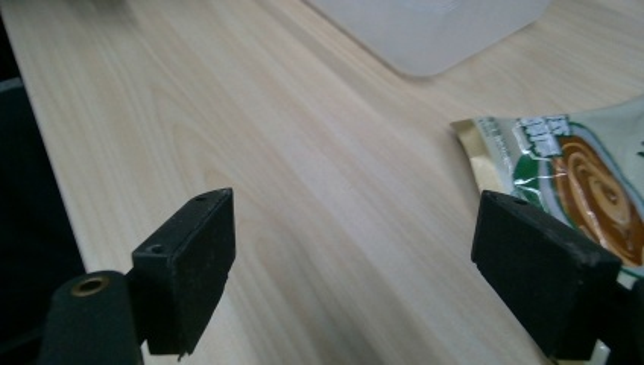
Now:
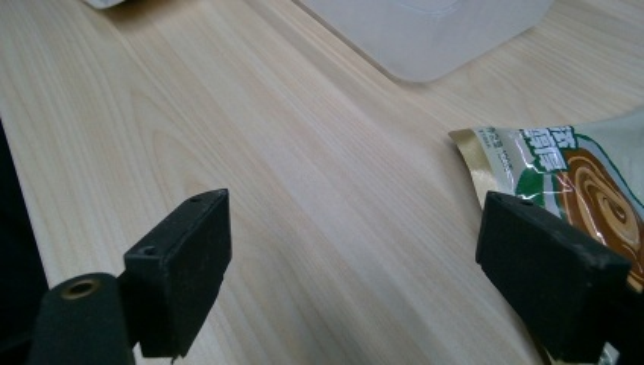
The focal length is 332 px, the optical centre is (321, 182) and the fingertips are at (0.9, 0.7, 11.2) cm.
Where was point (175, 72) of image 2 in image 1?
[192, 70]
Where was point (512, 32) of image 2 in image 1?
[513, 27]
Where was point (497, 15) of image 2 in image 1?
[497, 11]
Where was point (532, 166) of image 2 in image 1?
[528, 152]
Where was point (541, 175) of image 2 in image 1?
[536, 161]
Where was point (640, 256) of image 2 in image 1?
[630, 234]
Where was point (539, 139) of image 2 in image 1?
[535, 127]
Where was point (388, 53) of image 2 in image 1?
[392, 50]
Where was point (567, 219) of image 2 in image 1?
[560, 201]
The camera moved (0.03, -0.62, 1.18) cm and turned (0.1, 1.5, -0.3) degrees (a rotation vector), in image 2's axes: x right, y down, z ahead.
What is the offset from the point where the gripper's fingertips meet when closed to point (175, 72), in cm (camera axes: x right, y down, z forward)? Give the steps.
Same point in image 1: (192, 70)
Lens distortion: small
Corrected for the turn = (192, 70) rotated by (-0.1, -1.5, 0.3) degrees = (183, 69)
Disparity in x = 183 - 175 = 8 px, too small to triangulate
Depth by eye ≈ 21.3 cm
Right of the camera = (x - centre x) × depth / focal length = (175 - 321) × 21.3 / 332 = -9.4 cm
Down from the camera = (y - centre y) × depth / focal length = (72 - 182) × 21.3 / 332 = -7.1 cm
From the fingertips = (right, down, depth) - fingertips = (-9.4, -7.1, 21.3) - (0.9, 0.7, 11.2) = (-10.3, -7.8, 10.1) cm
Between the fingers? no
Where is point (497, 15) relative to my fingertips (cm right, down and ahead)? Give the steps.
Same point in image 1: (497, 11)
Lens distortion: small
Corrected for the turn = (497, 11) rotated by (-0.1, -1.5, 0.3) degrees = (487, 15)
Disparity in x = 487 - 497 = -10 px
Pixels from centre = 487 - 321 = 166 px
Depth = (focal length × move right - pixels from centre × move ahead) / disparity = (332 × 0.03 - 166 × 1.18) / (-10) = (9.96 - 195.88) / (-10) = -185.92 / (-10) = 18.6 cm
Right of the camera = (x - centre x) × depth / focal length = (497 - 321) × 18.6 / 332 = 9.9 cm
Down from the camera = (y - centre y) × depth / focal length = (15 - 182) × 18.6 / 332 = -9.4 cm
From the fingertips = (right, down, depth) - fingertips = (9.9, -9.4, 18.6) - (0.9, 0.7, 11.2) = (9.0, -10.1, 7.4) cm
Between the fingers? no
